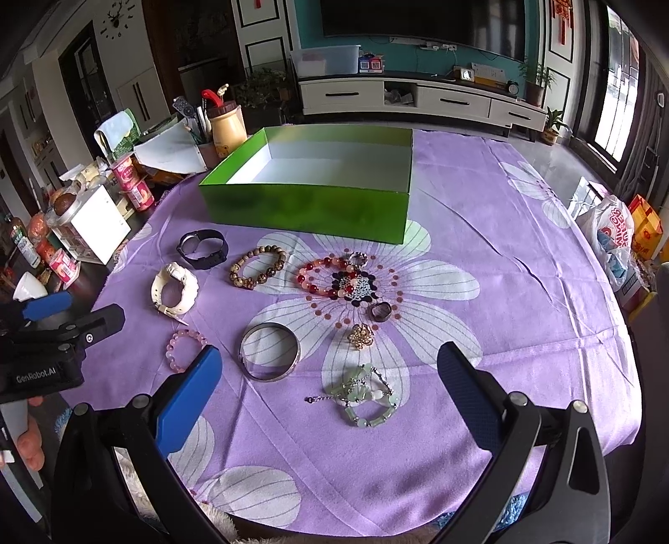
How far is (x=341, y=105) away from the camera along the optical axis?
5.249ft

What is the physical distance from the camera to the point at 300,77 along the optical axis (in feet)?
4.78

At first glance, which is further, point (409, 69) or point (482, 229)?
point (409, 69)

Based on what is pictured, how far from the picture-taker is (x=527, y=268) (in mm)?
256

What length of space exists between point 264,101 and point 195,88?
1.59 m

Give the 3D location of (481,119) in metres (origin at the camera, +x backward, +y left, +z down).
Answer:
(-1.485, -1.168, -1.185)

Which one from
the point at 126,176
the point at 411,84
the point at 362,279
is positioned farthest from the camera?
the point at 411,84

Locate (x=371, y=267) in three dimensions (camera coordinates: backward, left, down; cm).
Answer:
(-28.4, -4.4, -0.5)

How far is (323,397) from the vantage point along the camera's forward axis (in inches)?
7.85

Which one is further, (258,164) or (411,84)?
(411,84)

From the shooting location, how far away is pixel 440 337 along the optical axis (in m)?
0.22

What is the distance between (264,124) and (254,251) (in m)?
1.69

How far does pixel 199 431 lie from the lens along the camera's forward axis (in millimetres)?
181

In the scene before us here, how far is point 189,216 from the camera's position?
0.39 metres

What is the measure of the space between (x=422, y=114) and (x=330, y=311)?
6.378 ft

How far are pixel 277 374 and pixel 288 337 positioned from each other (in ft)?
0.13

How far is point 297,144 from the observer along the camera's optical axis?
1.437ft

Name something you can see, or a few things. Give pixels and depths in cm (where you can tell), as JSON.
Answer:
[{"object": "red bead bracelet", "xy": [322, 272]}, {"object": "dark ring", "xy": [380, 311]}, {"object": "gold charm", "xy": [361, 334], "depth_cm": 22.1}, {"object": "jade bracelet", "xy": [366, 400]}, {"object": "silver bangle", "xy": [269, 352]}]
